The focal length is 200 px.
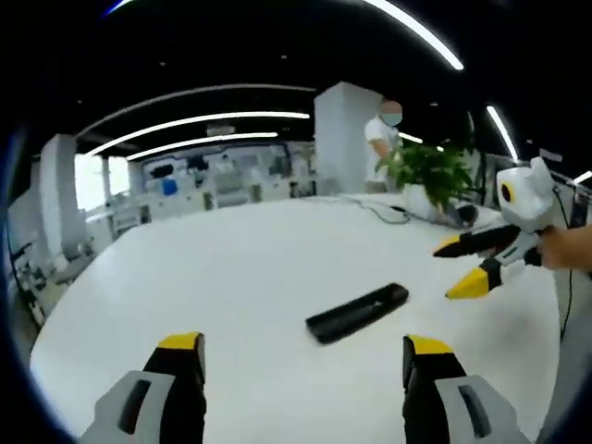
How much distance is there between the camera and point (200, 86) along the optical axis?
2035mm

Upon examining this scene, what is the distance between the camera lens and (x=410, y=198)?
668 mm

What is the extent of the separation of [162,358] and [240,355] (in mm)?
130

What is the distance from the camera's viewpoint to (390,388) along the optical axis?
0.419 feet

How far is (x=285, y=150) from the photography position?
2939 mm

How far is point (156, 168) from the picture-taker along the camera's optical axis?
2523mm

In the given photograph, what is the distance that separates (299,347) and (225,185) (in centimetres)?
262.4

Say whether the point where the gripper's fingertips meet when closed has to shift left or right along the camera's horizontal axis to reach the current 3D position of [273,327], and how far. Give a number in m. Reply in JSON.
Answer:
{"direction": "left", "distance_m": 0.036}

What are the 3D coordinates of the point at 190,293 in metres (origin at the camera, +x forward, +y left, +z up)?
(0.267, 0.186, -0.091)

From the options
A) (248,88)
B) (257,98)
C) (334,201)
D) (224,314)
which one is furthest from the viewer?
(257,98)

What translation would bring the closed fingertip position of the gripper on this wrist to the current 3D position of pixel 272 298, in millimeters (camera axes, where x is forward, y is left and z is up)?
(142, 45, -36)

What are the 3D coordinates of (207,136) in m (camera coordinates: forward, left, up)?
(3.043, 1.866, 1.917)

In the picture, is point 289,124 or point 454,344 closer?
point 454,344

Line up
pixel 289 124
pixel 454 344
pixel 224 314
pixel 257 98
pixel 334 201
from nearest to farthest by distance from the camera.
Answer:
pixel 454 344
pixel 224 314
pixel 334 201
pixel 257 98
pixel 289 124

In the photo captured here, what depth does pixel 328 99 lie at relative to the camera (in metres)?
2.060

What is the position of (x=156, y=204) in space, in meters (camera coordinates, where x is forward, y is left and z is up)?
(1.876, 1.825, 0.396)

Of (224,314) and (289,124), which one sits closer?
(224,314)

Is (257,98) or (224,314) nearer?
(224,314)

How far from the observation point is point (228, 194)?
2.375m

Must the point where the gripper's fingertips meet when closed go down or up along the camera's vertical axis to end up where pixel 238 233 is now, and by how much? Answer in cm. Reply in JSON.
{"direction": "up", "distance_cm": 6.0}

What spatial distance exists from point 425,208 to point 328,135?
202.0 centimetres

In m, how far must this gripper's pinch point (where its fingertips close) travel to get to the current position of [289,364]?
0.087

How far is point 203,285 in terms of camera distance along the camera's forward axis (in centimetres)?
29.0

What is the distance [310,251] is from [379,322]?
225 mm

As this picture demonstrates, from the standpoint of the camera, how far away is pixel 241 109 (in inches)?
115.70

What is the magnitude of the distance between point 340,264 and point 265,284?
142mm

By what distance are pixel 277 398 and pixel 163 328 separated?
0.577ft
